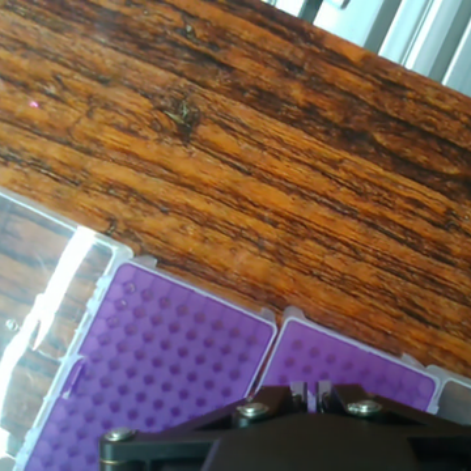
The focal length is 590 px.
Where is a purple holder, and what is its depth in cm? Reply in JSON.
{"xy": [315, 355], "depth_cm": 28.3}
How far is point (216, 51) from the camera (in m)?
0.321
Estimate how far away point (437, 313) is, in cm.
33.2
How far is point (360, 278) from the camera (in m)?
0.329
